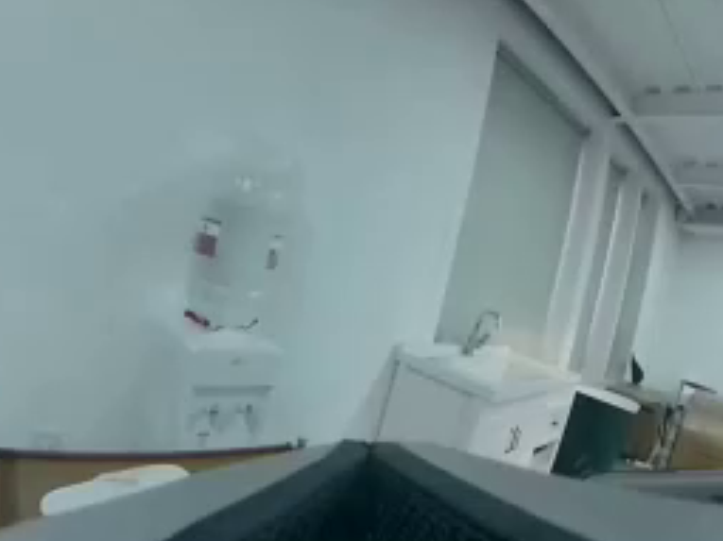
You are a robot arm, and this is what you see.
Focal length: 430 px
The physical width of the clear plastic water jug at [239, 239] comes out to 254mm.
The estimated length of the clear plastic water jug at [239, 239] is 451mm.
